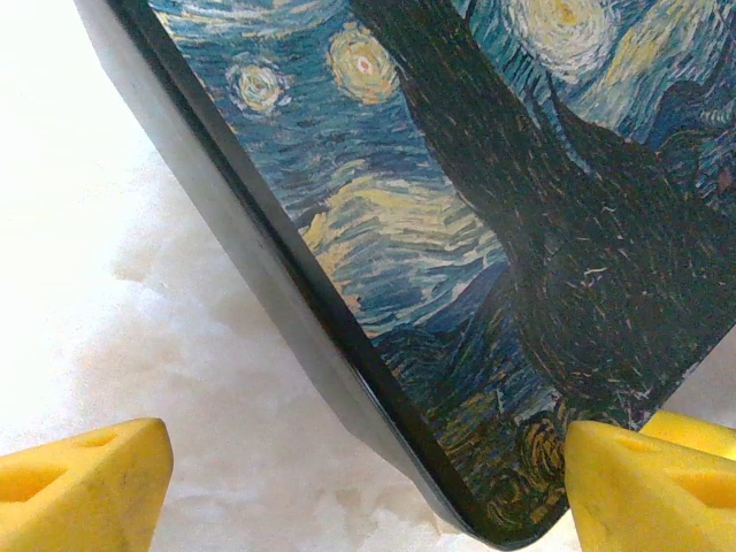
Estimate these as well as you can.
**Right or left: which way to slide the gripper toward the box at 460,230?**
Right

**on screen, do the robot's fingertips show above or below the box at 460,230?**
Below

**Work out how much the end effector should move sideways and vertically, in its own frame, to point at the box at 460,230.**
19 millimeters to the right, then 41 millimeters up

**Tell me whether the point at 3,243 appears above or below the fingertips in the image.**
Above

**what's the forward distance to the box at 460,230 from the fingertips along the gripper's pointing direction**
17 millimeters

